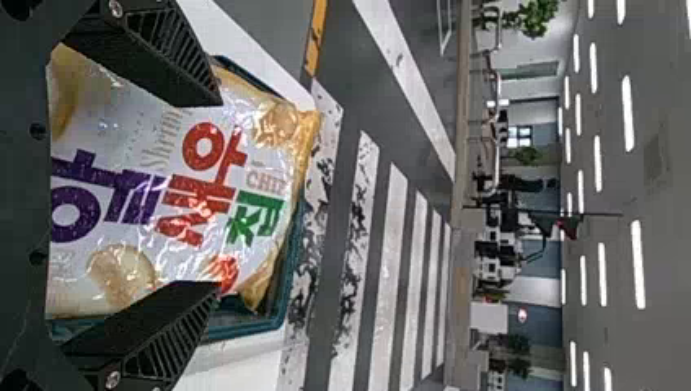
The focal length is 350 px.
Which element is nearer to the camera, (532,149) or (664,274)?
(664,274)

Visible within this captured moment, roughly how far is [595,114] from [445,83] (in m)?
4.46

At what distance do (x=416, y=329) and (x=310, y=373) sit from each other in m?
2.47

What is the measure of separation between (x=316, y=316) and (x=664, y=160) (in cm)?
481.7

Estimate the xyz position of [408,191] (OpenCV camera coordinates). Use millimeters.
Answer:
(683, -27, 3872)

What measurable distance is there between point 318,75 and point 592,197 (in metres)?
8.36

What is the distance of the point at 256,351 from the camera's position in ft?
1.69

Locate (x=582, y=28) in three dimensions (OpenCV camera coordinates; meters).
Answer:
(6.314, -4.418, 9.328)

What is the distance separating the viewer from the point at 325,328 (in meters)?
2.25

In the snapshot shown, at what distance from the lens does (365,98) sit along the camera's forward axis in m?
2.80

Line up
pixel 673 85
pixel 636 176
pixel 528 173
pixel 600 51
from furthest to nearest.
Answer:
pixel 528 173 → pixel 600 51 → pixel 636 176 → pixel 673 85

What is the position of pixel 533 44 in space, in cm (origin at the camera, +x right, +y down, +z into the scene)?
(597.7, -475.1, 1114.9)

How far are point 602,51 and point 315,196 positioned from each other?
8411 millimetres

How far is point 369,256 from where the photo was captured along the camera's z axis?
2.88m

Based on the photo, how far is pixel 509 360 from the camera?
12.34 meters

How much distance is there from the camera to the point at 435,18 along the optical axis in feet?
16.70

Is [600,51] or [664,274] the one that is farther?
[600,51]

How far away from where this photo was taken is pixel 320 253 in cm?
218.1

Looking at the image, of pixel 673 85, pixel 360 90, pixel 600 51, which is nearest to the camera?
pixel 360 90

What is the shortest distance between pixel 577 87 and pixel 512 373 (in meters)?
9.60

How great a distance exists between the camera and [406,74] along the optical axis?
3.78 m

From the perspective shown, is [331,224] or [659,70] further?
[659,70]

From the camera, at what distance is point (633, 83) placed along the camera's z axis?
18.141 ft
